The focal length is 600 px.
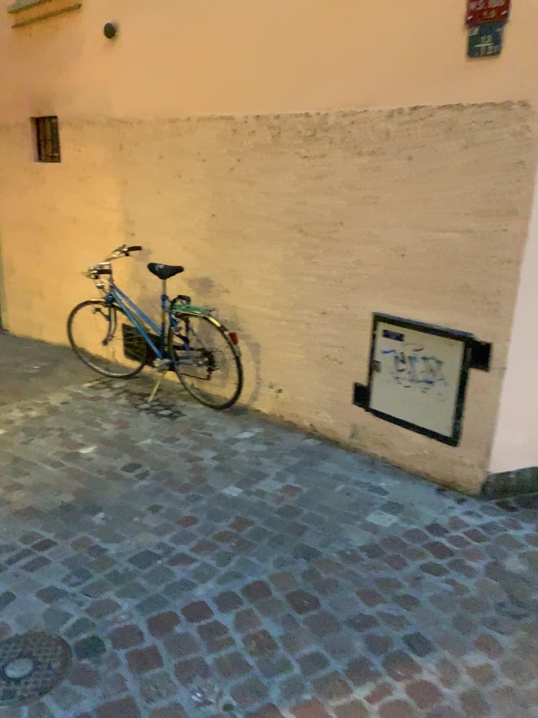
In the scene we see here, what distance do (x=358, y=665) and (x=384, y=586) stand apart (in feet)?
1.27

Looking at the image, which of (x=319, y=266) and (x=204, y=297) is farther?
(x=204, y=297)

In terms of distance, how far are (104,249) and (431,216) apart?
9.81 ft

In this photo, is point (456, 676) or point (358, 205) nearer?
point (456, 676)

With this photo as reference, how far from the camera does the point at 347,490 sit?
2787 mm

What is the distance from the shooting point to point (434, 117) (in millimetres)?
2564

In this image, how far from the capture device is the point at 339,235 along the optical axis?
3.06 m

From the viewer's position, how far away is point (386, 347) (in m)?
2.96

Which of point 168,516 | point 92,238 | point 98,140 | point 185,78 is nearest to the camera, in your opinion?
point 168,516

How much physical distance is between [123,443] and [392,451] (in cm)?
150

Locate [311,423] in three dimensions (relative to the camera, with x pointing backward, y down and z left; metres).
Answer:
(-3.47, 0.42, -0.25)

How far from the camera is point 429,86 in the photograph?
2.55 m

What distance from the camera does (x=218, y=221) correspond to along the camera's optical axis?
3.75m

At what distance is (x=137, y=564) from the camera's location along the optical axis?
220cm

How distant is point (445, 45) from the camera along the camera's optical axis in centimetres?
246

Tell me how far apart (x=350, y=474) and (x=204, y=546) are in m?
0.93

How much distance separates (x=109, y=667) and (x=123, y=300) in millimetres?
2977

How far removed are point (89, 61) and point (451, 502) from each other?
13.1 ft

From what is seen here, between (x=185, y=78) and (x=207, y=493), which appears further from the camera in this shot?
(x=185, y=78)

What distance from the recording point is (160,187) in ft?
13.6

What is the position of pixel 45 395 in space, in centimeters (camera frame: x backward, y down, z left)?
(-429, 32, 160)

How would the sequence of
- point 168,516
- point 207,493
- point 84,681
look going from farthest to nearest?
1. point 207,493
2. point 168,516
3. point 84,681

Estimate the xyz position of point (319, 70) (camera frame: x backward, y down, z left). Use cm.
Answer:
(-295, -138, -25)
